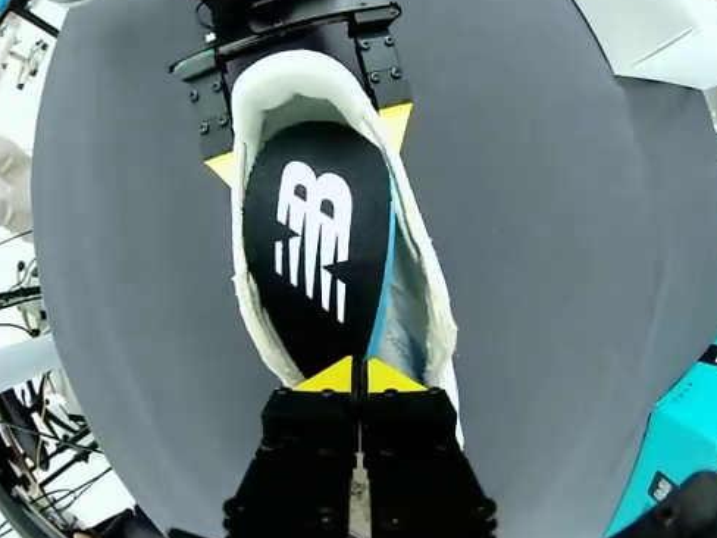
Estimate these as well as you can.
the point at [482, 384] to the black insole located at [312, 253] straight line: 0.182 m.
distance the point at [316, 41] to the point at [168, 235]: 0.191 m.
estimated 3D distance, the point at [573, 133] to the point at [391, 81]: 0.173 m.
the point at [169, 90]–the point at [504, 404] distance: 0.389 m.
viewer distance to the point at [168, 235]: 0.207 m.
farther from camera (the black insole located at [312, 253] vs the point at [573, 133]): The point at [573, 133].
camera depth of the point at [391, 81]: 0.145 m.
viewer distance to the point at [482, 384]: 0.217 m.
